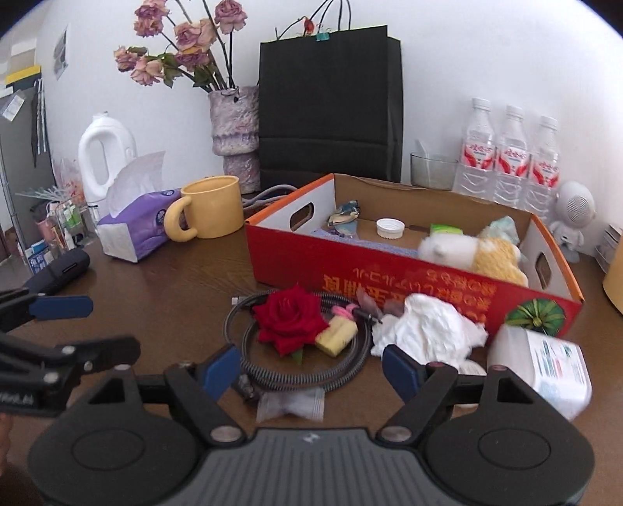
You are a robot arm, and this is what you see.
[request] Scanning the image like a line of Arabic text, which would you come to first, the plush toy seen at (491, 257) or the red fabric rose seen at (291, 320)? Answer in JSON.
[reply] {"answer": "the plush toy"}
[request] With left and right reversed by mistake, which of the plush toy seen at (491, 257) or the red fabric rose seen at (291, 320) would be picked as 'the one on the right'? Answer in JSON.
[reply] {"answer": "the red fabric rose"}
